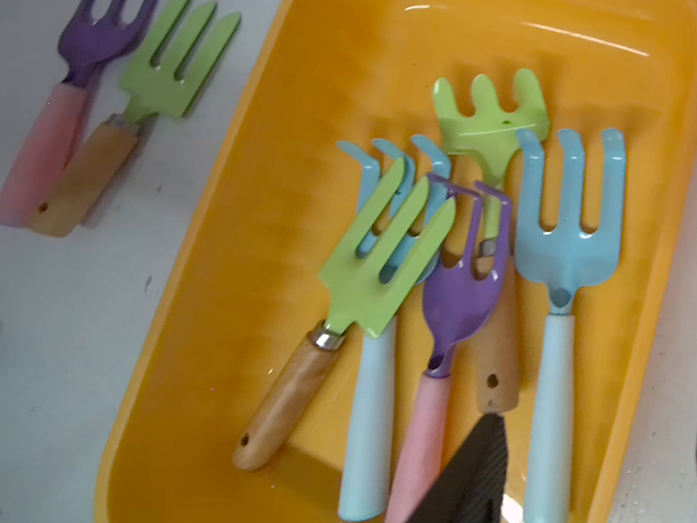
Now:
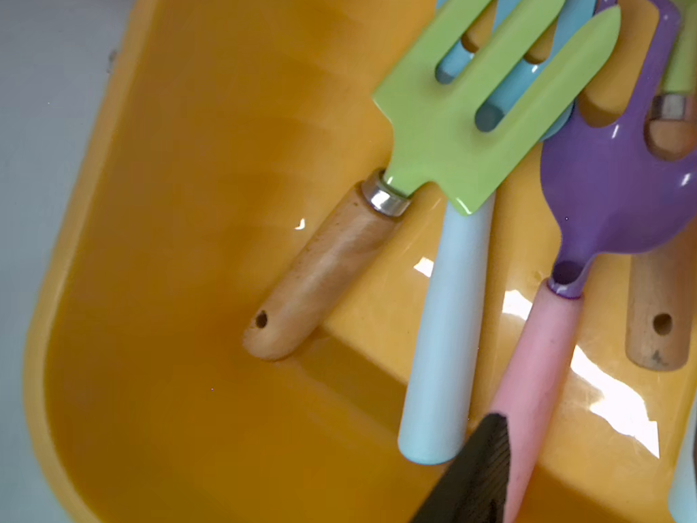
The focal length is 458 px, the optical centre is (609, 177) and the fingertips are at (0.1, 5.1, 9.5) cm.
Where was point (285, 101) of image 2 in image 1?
[263, 288]
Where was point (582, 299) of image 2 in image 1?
[449, 377]
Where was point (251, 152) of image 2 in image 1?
[242, 323]
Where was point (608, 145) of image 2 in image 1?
[458, 276]
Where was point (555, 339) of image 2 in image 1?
[431, 407]
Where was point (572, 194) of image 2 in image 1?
[439, 311]
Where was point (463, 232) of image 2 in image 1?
[375, 350]
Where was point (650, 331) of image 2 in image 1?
[486, 388]
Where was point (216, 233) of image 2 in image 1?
[218, 381]
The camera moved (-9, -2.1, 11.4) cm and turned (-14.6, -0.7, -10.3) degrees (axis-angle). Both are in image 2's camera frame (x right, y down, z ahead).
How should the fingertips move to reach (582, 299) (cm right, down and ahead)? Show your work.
In image 1: (449, 377)
Lens distortion: small
With the camera's turn undone = (449, 377) rotated by (14.6, 0.7, 10.3) degrees = (445, 221)
Shift in x = 445 - 582 = -137 px
Pixels from centre = 445 - 609 = -164 px
Depth = (focal length × move right - pixels from centre × move ahead) / shift = (458 × (-9) - (-164) × 11.4) / (-137) = (-4122 - (-1869.6)) / (-137) = -2252.4 / (-137) = 16.4 cm
Right of the camera ≈ -1.0 cm
Down from the camera ≈ 4.1 cm
Offset = (right, down, depth) - fingertips = (-1.0, 4.1, 16.4) - (0.1, 5.1, 9.5) = (-1.1, -1.0, 6.9) cm
If I closed now, would that point be between the fingertips? no
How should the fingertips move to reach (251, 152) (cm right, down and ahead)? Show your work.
In image 1: (242, 323)
Lens distortion: small, but non-square pixels can throw off triangulation
Depth by eye ≈ 17.9 cm
Right of the camera = (x - centre x) × depth / focal length = (251 - 609) × 17.9 / 458 = -14.0 cm
Down from the camera = (y - centre y) × depth / focal length = (152 - 177) × 17.9 / 458 = -1.0 cm
Offset = (right, down, depth) - fingertips = (-14.0, -1.0, 17.9) - (0.1, 5.1, 9.5) = (-14.1, -6.1, 8.4) cm
If I closed now, would that point be between the fingertips? no
